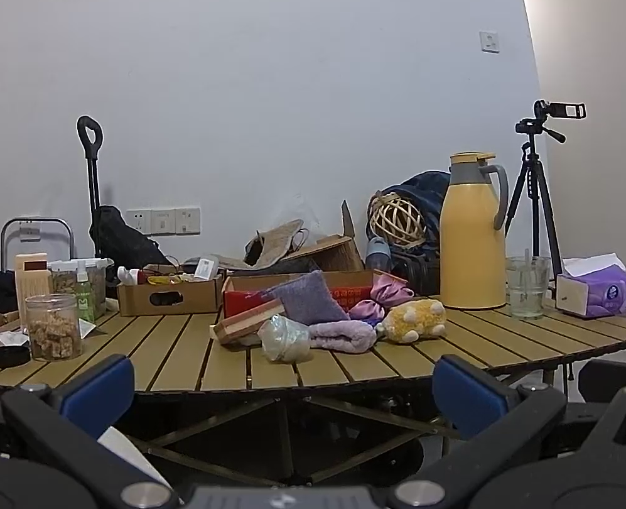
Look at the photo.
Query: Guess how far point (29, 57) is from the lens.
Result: 1415 mm
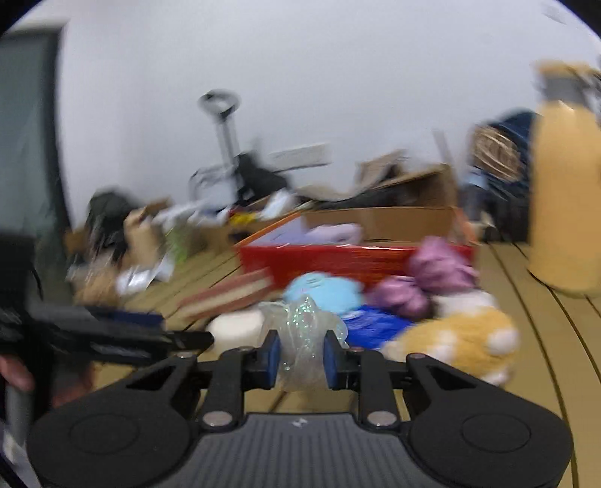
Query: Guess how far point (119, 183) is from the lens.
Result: 1600 mm
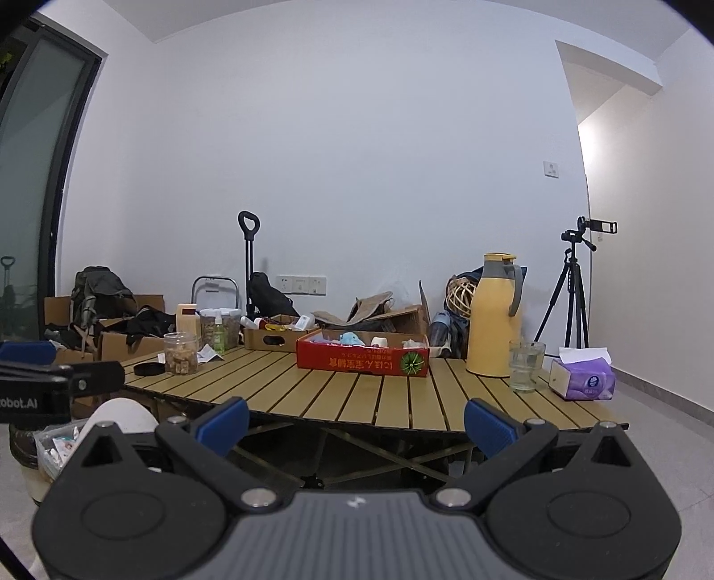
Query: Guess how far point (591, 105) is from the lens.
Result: 2163 mm
